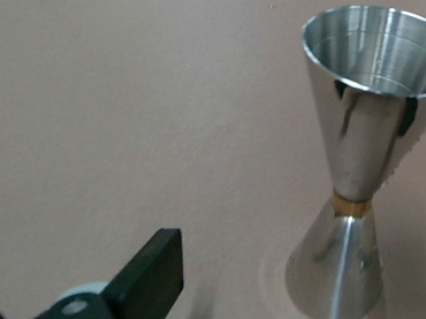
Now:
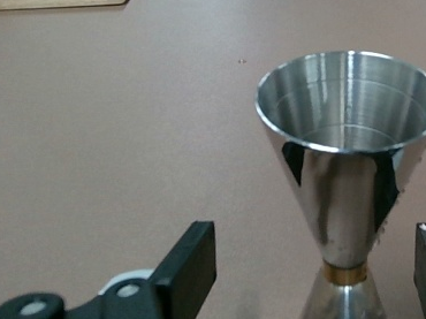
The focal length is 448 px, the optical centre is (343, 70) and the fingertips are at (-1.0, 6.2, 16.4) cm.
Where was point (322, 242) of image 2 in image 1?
[337, 173]
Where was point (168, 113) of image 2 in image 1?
[197, 44]
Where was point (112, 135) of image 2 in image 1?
[143, 57]
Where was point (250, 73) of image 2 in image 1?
[278, 18]
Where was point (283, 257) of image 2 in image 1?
[291, 189]
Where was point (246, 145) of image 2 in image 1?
[268, 84]
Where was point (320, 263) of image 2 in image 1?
[330, 193]
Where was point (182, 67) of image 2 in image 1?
[214, 3]
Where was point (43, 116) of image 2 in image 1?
[80, 30]
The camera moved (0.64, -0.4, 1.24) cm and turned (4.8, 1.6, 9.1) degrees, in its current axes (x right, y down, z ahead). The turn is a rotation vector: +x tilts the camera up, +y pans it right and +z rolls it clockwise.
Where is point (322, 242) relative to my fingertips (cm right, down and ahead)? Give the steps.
Match in image 1: (337, 173)
Lens distortion: small
With the camera's turn undone = (337, 173) rotated by (-4.8, -1.6, -9.1) degrees = (344, 214)
Parallax in y = 214 - 242 = -28 px
Pixels from centre = 214 - 70 = 144 px
Depth = (focal length × move down - pixels from centre × move ahead) / parallax = (448 × (-0.4) - 144 × 1.24) / (-28) = (-179.2 - 178.56) / (-28) = -357.76 / (-28) = 12.8 cm
Right of the camera = (x - centre x) × depth / focal length = (322 - 343) × 12.8 / 448 = -0.6 cm
Down from the camera = (y - centre y) × depth / focal length = (242 - 70) × 12.8 / 448 = 4.9 cm
Offset = (right, down, depth) - fingertips = (-0.6, 4.9, 12.8) - (-1.0, 6.2, 16.4) = (0.4, -1.3, -3.6) cm
Between the fingers? maybe
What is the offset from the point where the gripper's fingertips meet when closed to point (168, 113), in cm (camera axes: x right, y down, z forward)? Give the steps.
Match in image 1: (197, 44)
Lens distortion: small
With the camera's turn undone = (197, 44) rotated by (-4.8, -1.6, -9.1) degrees = (184, 106)
Parallax in x = 184 - 168 = 16 px
Pixels from centre = 184 - 343 = -159 px
Depth = (focal length × move right - pixels from centre × move ahead) / parallax = (448 × 0.64 - (-159) × 1.24) / 16 = (286.72 - (-197.16)) / 16 = 483.88 / 16 = 30.2 cm
Right of the camera = (x - centre x) × depth / focal length = (168 - 343) × 30.2 / 448 = -11.8 cm
Down from the camera = (y - centre y) × depth / focal length = (113 - 70) × 30.2 / 448 = 2.9 cm
Offset = (right, down, depth) - fingertips = (-11.8, 2.9, 30.2) - (-1.0, 6.2, 16.4) = (-10.8, -3.3, 13.8) cm
Between the fingers? no
